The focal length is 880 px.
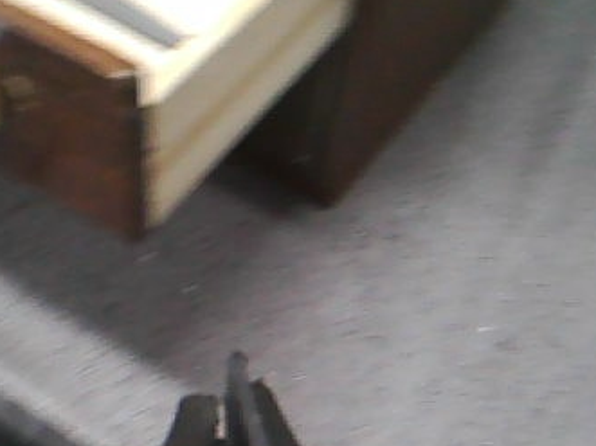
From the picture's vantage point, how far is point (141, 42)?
14.22 inches

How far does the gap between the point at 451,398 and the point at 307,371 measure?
0.064 meters

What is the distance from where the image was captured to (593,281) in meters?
0.462

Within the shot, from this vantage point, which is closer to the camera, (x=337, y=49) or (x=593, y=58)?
(x=337, y=49)

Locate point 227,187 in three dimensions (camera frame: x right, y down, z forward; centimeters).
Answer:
(-3.7, -1.9, 47.2)

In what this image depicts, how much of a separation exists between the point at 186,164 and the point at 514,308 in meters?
0.205

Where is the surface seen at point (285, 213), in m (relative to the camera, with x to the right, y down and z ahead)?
(-0.007, -0.005, 0.465)

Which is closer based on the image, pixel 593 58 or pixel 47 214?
pixel 47 214

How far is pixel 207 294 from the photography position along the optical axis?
1.391 ft

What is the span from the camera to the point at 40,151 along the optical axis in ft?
0.969

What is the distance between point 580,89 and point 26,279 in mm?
358

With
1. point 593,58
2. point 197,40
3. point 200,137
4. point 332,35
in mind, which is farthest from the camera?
point 593,58

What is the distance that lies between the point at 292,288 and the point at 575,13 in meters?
0.325

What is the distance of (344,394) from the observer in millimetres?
396

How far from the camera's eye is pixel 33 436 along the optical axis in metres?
0.394

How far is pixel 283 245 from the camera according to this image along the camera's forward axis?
45.0cm

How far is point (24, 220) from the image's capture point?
1.443 feet

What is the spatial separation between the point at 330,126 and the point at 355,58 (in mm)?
41

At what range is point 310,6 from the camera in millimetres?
344

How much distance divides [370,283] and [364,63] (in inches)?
4.25

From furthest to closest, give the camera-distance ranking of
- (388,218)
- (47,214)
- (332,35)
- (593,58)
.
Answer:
(593,58), (388,218), (47,214), (332,35)

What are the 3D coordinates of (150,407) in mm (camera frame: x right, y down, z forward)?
(-64, 80, 380)
